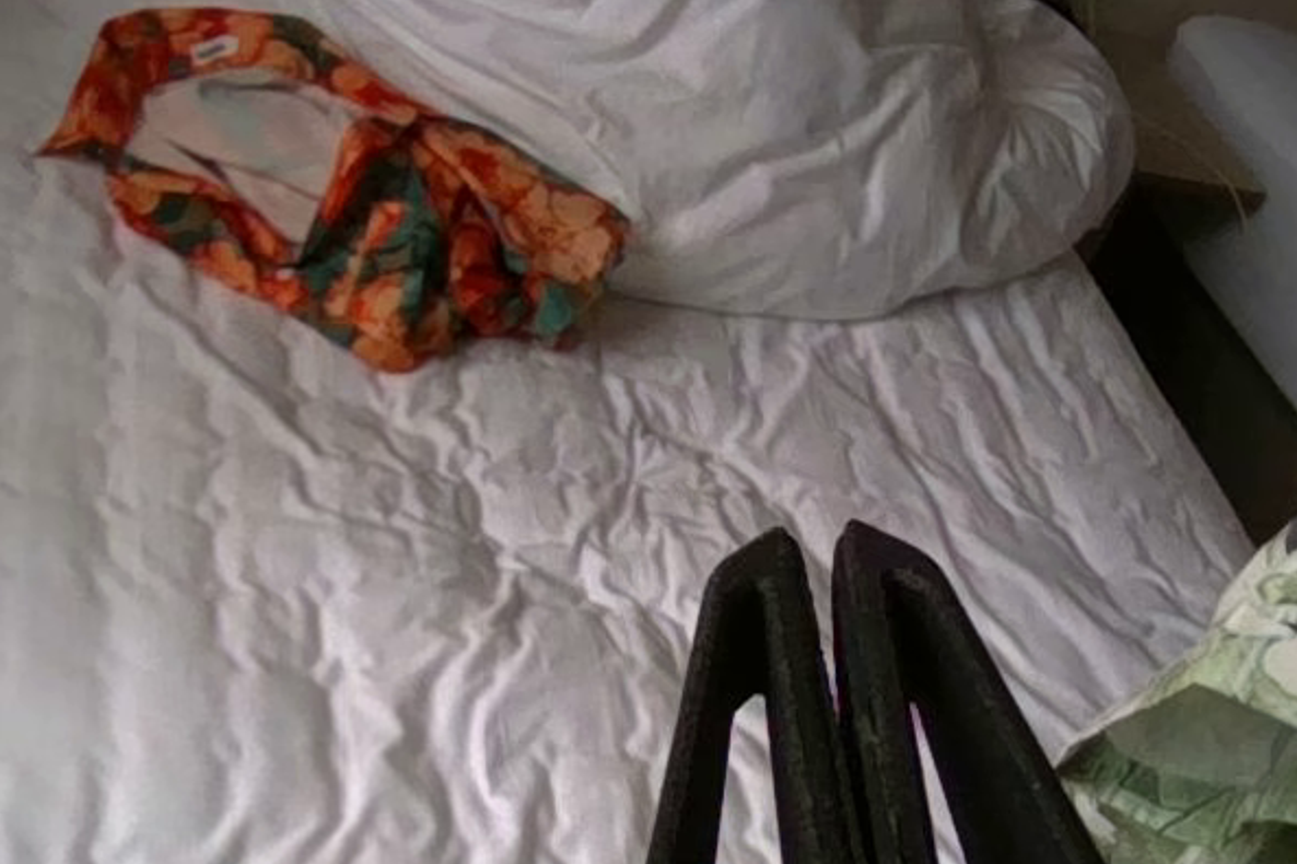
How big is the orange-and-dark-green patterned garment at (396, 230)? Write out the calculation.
True size ≈ 45.1 cm
Edge pixels: (92, 50), (570, 334)
Size in pixels = √((570 − 92)² + (334 − 50)²) = 556 px
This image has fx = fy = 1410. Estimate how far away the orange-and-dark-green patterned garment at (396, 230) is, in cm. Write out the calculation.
Depth = focal length × true size ÷ size in pixels = 1410 × 45.1 ÷ 556 = 114.4 cm
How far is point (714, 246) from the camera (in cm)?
118.9
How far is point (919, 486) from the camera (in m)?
1.155
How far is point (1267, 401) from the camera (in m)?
2.057
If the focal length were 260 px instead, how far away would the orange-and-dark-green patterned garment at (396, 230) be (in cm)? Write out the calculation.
Depth = focal length × true size ÷ size in pixels = 260 × 45.1 ÷ 556 = 21.1 cm
